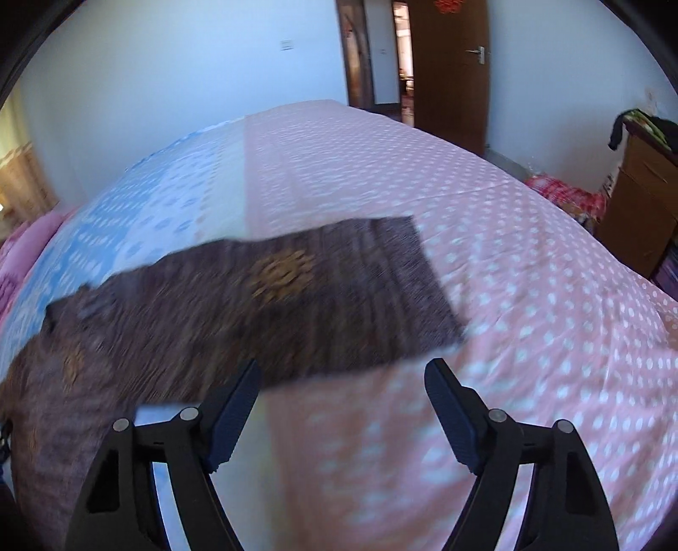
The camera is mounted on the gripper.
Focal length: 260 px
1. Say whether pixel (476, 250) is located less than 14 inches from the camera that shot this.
yes
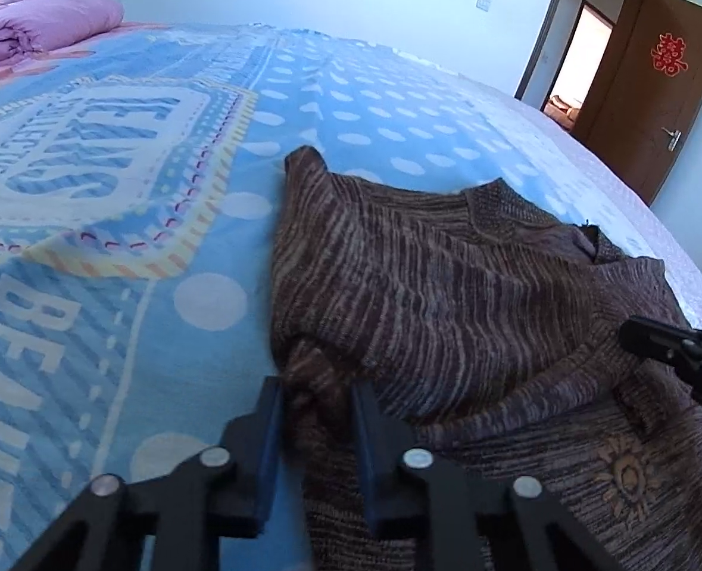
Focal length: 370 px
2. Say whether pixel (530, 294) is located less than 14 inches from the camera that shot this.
yes
